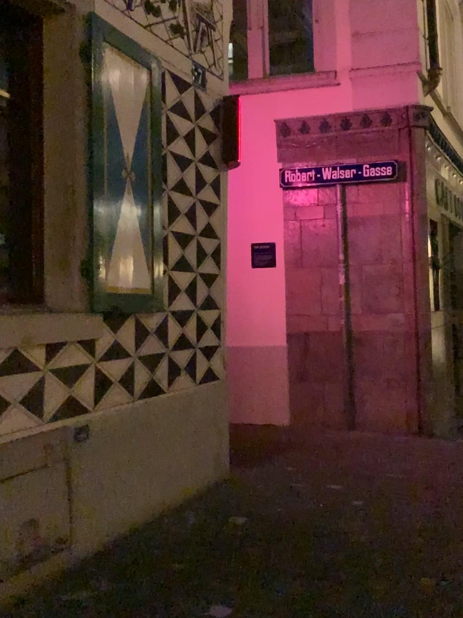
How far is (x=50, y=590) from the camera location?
10.5ft

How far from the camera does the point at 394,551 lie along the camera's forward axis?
3.62 metres

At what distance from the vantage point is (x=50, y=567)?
3.38 meters

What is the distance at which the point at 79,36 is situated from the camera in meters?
3.66

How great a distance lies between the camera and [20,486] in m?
3.25

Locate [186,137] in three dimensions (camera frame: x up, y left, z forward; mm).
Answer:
(1165, 306, 4664)

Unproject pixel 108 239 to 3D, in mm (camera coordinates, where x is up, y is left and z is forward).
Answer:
(390, 682, 3838)

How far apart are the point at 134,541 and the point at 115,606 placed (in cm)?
79

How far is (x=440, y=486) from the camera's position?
4835 millimetres

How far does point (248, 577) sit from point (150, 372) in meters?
1.44

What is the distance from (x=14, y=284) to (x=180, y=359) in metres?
1.27

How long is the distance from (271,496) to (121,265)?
190 centimetres

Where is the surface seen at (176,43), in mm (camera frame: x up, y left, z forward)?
(1780, 368, 4569)

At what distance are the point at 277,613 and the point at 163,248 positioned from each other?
2.28 meters

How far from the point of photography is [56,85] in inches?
143

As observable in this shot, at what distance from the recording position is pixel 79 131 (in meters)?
3.66

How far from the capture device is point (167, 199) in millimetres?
4415
